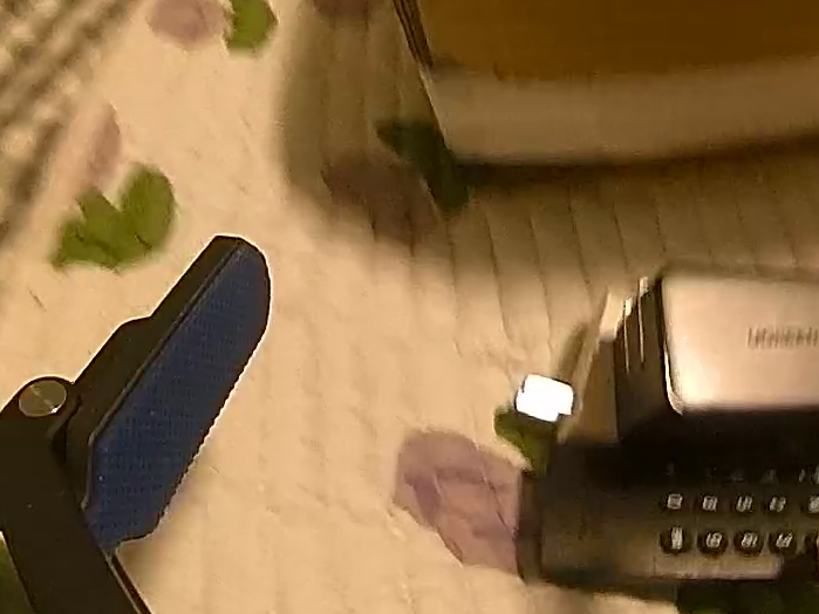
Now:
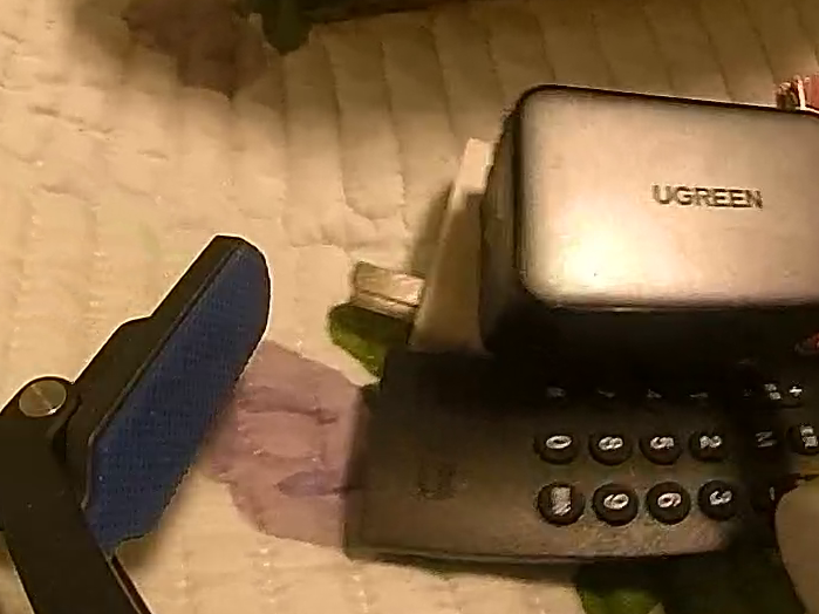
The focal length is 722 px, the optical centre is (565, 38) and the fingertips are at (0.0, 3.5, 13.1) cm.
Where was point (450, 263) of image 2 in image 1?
[593, 383]
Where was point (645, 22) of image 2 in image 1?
[734, 204]
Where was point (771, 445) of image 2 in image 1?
out of view
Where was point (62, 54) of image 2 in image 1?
[282, 205]
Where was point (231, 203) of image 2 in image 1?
[415, 329]
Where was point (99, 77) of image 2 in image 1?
[311, 226]
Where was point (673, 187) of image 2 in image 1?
[762, 331]
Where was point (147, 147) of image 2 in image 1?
[350, 282]
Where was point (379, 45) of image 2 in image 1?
[526, 211]
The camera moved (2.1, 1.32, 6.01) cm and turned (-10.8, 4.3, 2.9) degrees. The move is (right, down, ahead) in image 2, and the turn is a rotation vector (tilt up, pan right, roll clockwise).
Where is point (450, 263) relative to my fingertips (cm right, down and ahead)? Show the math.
Match in image 1: (593, 383)
Lens distortion: too large to triangulate
Estimated depth: about 14.1 cm
Right of the camera: about -2.3 cm
Down from the camera: about 4.6 cm
From the fingertips = (right, down, depth) - fingertips = (-2.3, 4.6, 14.1) - (0.0, 3.5, 13.1) = (-2.3, 1.1, 1.0) cm
Is that point where the fingertips would close? maybe
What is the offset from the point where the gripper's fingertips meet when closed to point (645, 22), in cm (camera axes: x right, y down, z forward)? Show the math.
Match in image 1: (734, 204)
Lens distortion: too large to triangulate
Estimated depth: about 20.6 cm
Right of the camera = (x - centre x) * depth / focal length = (645 - 565) * 20.6 / 722 = 2.3 cm
Down from the camera = (y - centre y) * depth / focal length = (22 - 38) * 20.6 / 722 = -0.5 cm
From the fingertips = (right, down, depth) - fingertips = (2.3, -0.5, 20.6) - (0.0, 3.5, 13.1) = (2.3, -4.0, 7.5) cm
Is that point where the fingertips would close? no
